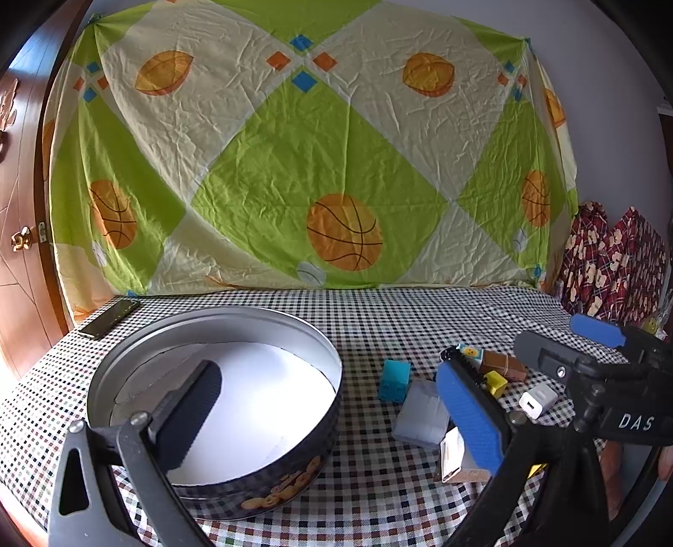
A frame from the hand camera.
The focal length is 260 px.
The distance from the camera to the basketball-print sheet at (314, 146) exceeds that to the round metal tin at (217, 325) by 107 mm.
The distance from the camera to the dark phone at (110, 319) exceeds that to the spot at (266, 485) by 245 mm.
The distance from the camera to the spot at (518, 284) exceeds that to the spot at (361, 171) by 138 mm.
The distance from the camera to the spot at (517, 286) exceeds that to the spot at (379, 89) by 159 mm.
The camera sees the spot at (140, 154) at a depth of 386 mm.
